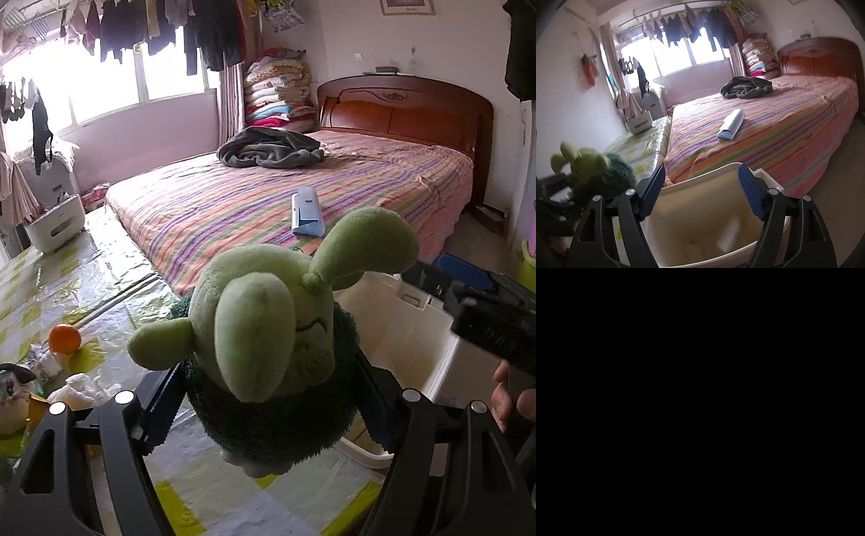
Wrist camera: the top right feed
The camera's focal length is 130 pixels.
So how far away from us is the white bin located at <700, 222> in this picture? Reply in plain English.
I'd say 221 millimeters.

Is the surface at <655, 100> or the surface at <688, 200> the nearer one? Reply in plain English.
The surface at <688, 200>, I think.

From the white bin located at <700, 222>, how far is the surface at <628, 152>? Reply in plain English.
I get 489 millimeters.

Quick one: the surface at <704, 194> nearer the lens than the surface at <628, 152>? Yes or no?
Yes

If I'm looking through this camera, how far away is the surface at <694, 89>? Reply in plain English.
I'd say 2653 millimeters.

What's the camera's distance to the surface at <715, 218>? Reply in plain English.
224 millimeters, roughly.

